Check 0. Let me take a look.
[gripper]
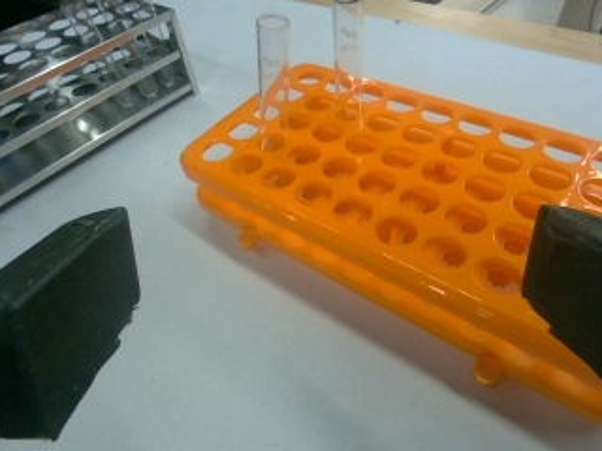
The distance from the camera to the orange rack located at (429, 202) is 0.192 meters.
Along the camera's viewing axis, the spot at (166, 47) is 0.339 meters out.
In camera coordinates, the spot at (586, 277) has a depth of 0.072 meters.
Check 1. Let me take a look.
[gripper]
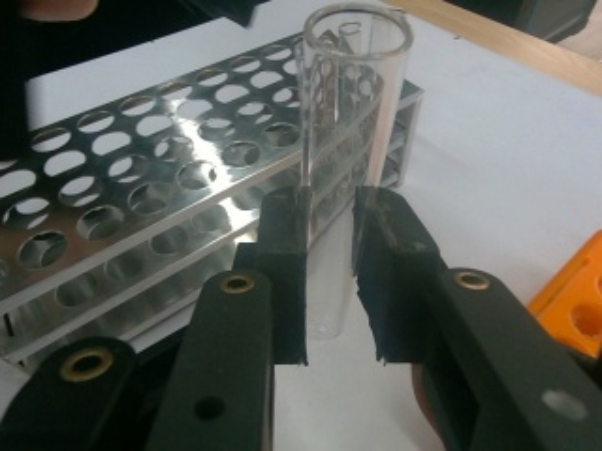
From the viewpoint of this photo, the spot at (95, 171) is 0.189 meters away.
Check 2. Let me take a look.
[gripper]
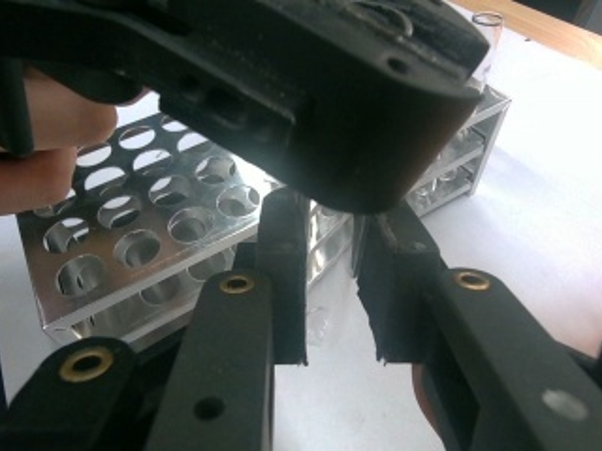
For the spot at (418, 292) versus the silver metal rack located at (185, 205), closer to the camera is the spot at (418, 292).
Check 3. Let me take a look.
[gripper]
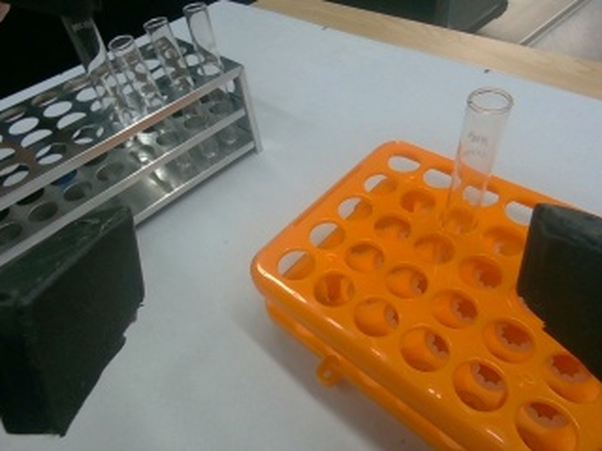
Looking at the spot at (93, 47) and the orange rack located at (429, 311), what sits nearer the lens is the orange rack located at (429, 311).
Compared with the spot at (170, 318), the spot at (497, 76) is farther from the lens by 0.128 meters.
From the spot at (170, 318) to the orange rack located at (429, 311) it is 0.147 meters.
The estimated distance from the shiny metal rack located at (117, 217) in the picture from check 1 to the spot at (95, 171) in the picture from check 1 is 0.032 meters.
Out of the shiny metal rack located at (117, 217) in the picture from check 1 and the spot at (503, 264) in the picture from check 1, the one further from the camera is the spot at (503, 264) in the picture from check 1.
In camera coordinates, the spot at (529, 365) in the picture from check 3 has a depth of 0.146 meters.
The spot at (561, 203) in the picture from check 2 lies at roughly 0.263 meters from the camera.
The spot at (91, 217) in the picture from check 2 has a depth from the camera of 0.176 meters.
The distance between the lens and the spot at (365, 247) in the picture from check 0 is 0.175 meters.
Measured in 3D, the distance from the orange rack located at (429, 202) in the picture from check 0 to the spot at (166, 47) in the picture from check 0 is 0.265 meters.
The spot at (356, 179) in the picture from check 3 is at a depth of 0.222 meters.
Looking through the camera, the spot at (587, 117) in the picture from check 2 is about 0.317 meters away.
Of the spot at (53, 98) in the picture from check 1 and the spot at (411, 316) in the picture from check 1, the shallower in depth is the spot at (411, 316) in the picture from check 1.
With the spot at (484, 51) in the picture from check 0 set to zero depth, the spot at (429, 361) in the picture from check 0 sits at -0.177 meters.
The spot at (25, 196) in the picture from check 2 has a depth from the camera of 0.117 meters.
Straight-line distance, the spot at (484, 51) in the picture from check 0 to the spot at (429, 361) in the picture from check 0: 0.301 meters.
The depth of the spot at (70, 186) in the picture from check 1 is 0.184 meters.
